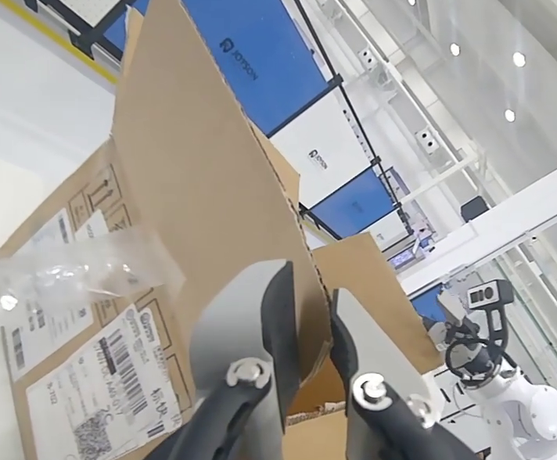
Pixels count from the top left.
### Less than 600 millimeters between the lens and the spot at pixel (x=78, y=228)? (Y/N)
Y.

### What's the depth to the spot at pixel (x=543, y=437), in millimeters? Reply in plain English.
The spot at pixel (x=543, y=437) sits 424 millimeters from the camera.

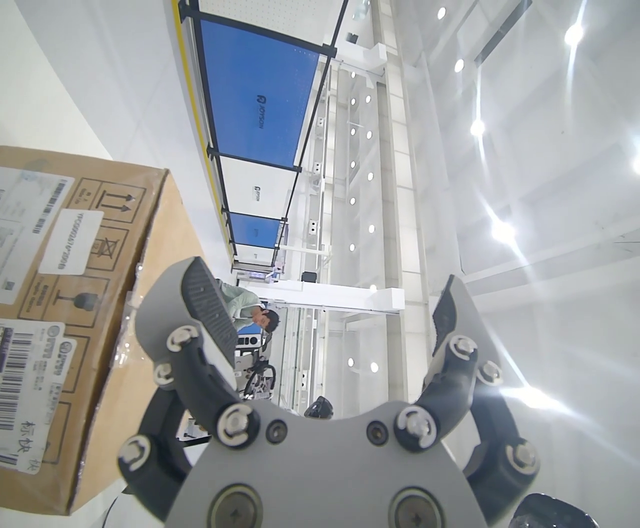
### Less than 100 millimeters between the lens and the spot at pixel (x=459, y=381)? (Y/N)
Y.

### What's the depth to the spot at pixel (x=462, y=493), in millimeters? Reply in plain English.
The spot at pixel (x=462, y=493) sits 47 millimeters from the camera.

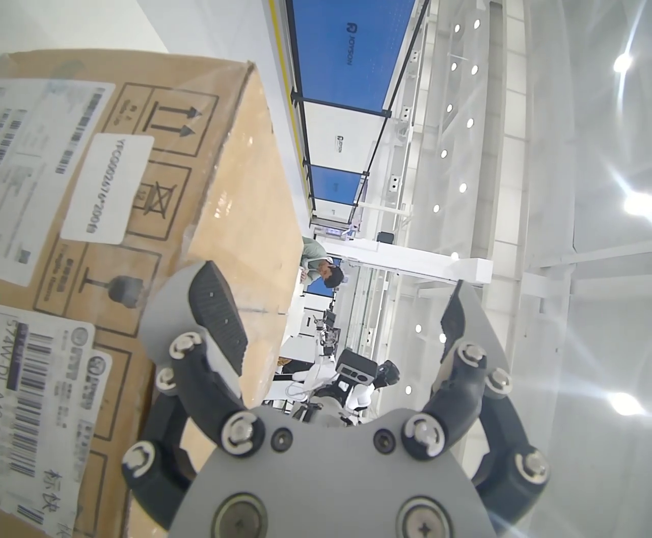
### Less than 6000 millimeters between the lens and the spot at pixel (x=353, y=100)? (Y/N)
Y.

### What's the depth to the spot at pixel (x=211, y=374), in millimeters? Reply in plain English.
The spot at pixel (x=211, y=374) sits 72 millimeters from the camera.

